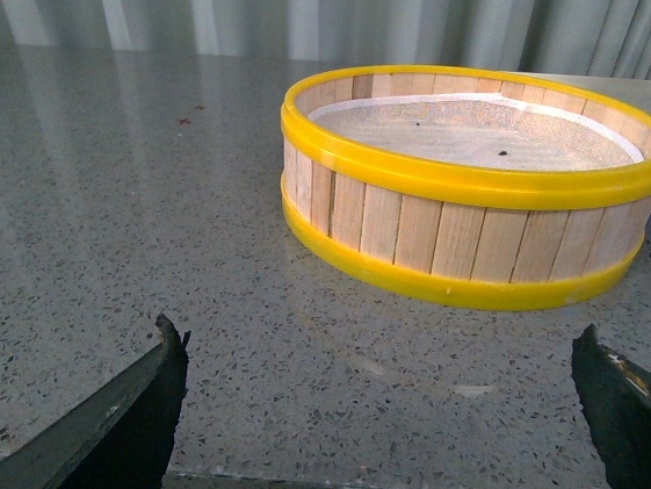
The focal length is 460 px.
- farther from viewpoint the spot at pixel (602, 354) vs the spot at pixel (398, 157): The spot at pixel (398, 157).
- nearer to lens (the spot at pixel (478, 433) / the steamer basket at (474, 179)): The spot at pixel (478, 433).
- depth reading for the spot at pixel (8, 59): 671 mm.
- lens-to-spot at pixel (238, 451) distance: 150 mm.
